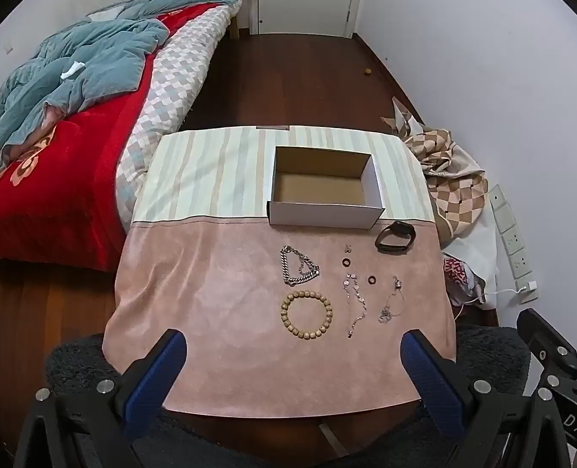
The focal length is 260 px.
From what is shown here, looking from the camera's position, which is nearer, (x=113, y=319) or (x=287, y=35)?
(x=113, y=319)

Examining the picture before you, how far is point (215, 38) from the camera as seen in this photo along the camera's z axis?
915mm

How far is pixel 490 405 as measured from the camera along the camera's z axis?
1.88 inches

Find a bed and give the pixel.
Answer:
[56,145]

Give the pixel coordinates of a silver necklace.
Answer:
(391, 302)

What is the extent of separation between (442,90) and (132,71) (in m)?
1.275

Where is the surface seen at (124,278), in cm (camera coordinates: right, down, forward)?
(-27.7, 7.0, 37.1)

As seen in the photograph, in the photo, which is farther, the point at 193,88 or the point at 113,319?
the point at 193,88

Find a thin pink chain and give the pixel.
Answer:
[354,304]

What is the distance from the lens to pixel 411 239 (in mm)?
421

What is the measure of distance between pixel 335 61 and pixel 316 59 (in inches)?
5.25

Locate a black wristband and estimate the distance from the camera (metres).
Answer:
(395, 235), 0.437 metres

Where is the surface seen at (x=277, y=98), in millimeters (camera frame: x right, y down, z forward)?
(-64, -753, 1304)

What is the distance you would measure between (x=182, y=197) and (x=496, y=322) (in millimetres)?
1083

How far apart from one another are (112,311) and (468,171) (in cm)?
136.7

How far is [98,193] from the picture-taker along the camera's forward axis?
0.422 m

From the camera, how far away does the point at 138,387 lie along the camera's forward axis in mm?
63

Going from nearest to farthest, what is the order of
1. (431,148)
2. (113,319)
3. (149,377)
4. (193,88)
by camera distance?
1. (149,377)
2. (113,319)
3. (193,88)
4. (431,148)

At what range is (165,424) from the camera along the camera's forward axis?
242 millimetres

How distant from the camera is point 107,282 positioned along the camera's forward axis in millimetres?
801

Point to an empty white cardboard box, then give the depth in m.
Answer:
(326, 188), 0.472 m

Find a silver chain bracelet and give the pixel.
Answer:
(298, 266)

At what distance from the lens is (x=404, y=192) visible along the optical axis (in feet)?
1.575
